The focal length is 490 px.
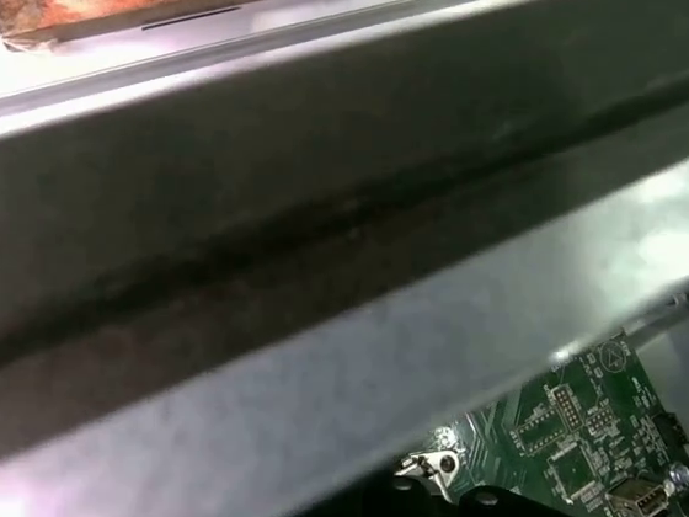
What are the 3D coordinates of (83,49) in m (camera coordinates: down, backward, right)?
(-0.085, -0.195, -0.107)

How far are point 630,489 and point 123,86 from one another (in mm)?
252

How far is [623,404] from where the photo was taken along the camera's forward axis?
0.645ft

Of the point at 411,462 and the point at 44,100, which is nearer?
the point at 411,462

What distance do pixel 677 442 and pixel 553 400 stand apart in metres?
0.06

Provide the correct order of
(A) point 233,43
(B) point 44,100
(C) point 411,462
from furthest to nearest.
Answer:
(A) point 233,43 → (B) point 44,100 → (C) point 411,462

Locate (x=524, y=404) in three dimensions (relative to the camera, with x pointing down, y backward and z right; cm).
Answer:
(5.5, -18.5, 6.8)

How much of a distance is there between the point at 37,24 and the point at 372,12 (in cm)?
14.5

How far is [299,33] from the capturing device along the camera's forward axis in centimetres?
22.4

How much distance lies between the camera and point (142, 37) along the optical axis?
7.99 inches

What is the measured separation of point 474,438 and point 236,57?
0.605 feet

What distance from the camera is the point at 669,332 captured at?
0.748ft

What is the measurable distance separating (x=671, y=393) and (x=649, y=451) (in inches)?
1.57

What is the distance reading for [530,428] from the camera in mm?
184

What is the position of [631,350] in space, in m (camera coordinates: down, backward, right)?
(0.038, -0.204, 0.119)

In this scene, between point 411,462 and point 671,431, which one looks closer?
point 411,462

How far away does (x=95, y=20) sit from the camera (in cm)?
19.2

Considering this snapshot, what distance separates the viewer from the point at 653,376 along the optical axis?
220mm

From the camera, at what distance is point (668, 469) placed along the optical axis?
19.5 cm

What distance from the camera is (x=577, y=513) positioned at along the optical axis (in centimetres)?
18.1

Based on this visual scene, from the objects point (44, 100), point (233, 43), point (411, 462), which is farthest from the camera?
point (233, 43)

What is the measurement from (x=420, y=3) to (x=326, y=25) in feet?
0.17
